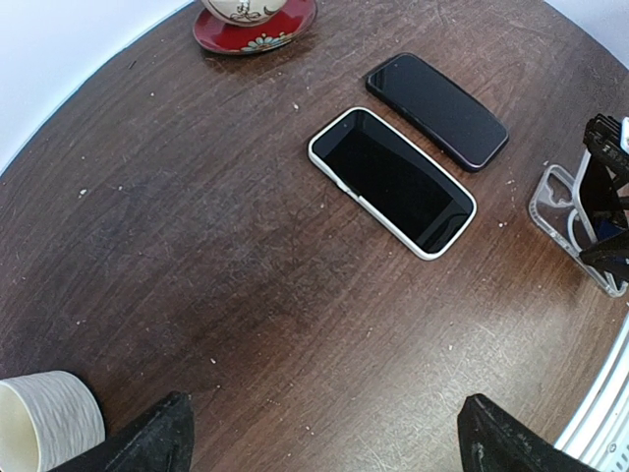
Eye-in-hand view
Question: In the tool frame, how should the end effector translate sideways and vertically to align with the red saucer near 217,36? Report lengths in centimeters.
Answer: left by 13.3; up by 18.1

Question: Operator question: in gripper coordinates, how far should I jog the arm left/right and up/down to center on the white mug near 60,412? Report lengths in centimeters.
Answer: left by 21.6; down by 11.4

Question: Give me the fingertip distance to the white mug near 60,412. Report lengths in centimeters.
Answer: 24.9

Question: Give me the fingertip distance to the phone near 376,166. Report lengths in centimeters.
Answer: 23.0

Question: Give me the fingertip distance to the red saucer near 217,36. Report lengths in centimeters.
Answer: 41.2

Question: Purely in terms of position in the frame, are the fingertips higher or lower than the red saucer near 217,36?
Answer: lower

